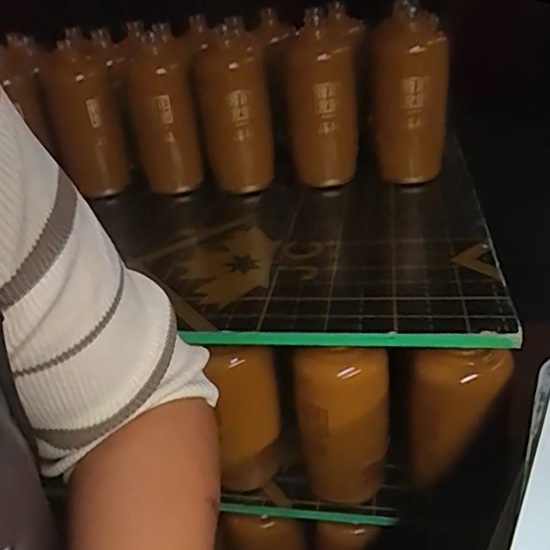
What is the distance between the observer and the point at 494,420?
461mm

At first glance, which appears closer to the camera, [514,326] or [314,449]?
[514,326]

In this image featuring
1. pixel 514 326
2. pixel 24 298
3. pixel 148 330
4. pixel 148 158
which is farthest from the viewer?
pixel 148 158

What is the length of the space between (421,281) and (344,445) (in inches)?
6.14

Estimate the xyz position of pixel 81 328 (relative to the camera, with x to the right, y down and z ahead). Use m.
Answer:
(-0.084, 0.023, 0.251)

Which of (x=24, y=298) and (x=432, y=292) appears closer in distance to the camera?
(x=24, y=298)

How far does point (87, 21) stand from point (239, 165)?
0.364 metres

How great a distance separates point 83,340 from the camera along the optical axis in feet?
0.836

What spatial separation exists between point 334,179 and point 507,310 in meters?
0.348

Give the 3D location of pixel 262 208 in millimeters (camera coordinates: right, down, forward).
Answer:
(-16, -83, 712)

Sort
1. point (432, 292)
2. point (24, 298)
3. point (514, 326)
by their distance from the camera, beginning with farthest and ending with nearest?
1. point (432, 292)
2. point (514, 326)
3. point (24, 298)

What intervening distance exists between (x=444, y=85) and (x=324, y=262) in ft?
0.958

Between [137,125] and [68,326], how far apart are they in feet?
1.883

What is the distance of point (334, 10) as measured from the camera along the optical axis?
3.139 feet

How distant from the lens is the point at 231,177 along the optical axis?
760 mm

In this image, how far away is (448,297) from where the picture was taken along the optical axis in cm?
46.8

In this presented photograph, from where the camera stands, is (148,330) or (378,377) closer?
(148,330)

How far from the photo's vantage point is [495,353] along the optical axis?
453mm

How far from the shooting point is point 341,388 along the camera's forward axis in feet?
1.586

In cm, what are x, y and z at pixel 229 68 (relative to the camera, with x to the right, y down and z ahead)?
(-5.5, -25.1, 70.4)

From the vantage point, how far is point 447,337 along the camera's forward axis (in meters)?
0.422

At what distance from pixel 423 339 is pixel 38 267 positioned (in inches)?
11.62

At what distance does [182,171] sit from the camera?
0.783m
